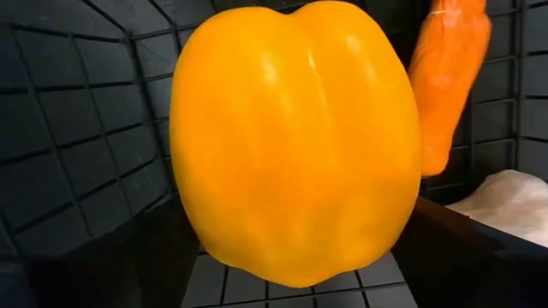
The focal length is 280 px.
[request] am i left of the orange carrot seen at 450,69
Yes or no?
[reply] yes
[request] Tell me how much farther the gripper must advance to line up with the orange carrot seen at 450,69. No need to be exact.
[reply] 4 cm
